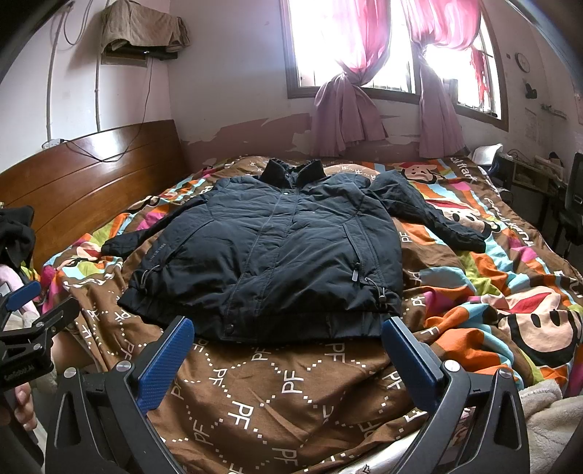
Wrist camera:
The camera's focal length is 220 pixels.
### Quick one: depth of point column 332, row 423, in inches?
Point column 332, row 423 sits about 7.4 in away.

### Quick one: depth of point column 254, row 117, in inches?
Point column 254, row 117 sits about 51.3 in away.

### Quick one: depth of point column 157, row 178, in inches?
Point column 157, row 178 sits about 46.5 in away.

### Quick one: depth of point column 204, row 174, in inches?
Point column 204, row 174 sits about 45.9 in away.

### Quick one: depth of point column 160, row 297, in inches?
Point column 160, row 297 sits about 13.0 in away.

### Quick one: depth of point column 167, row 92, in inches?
Point column 167, row 92 sits about 46.4 in away.

